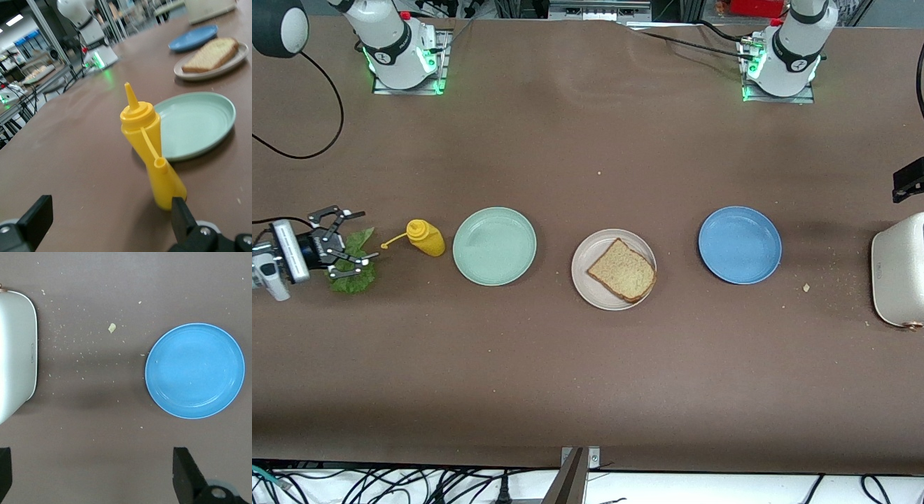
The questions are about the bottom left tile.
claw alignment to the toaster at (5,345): Left 15.2cm; up 4.5cm
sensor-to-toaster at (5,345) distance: 42.3cm
